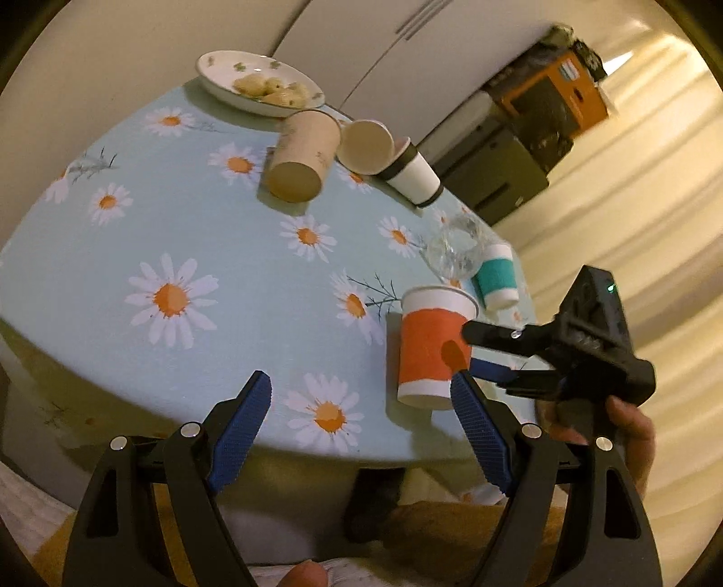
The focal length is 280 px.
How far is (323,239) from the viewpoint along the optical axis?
25.4 centimetres

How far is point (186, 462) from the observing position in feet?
0.172

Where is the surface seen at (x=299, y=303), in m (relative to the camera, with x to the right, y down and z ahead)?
(-0.048, 0.001, 0.209)

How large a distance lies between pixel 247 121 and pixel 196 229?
0.184 metres

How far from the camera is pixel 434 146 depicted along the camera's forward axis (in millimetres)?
1368

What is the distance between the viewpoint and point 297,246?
23.2 centimetres

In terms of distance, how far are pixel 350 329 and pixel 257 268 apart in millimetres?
89

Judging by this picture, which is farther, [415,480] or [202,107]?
[415,480]

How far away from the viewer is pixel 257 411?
0.313ft

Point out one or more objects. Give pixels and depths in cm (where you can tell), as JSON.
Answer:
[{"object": "daisy tablecloth", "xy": [190, 235], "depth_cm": 17.3}, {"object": "glass", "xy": [454, 253]}, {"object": "orange-banded paper cup", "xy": [429, 348], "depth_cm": 20.6}]

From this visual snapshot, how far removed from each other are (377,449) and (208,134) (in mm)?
336

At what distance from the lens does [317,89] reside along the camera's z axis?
337mm

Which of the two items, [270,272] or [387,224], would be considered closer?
[270,272]

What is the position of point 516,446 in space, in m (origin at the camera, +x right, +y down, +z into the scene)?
(0.046, 0.044, 0.067)

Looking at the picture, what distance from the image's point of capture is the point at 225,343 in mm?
161

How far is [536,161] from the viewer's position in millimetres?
969

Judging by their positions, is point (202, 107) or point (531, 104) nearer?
point (202, 107)

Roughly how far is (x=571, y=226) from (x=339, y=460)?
1302mm
